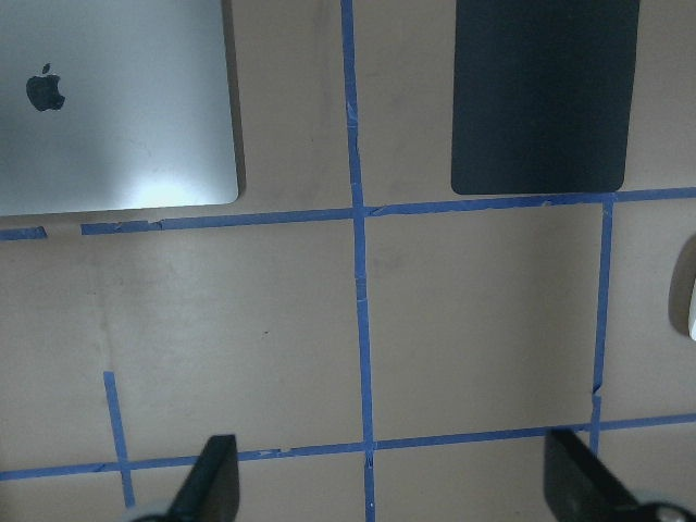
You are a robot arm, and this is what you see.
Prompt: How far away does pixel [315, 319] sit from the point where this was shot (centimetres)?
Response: About 47.5 cm from the camera.

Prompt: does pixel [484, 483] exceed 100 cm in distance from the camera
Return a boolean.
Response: false

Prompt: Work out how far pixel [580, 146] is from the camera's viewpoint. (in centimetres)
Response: Close to 45.7 cm.

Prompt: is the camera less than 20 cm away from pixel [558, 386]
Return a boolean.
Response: false

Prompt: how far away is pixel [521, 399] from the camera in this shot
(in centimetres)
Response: It's 50.8 cm away.

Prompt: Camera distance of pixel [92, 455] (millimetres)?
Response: 487 mm, roughly.

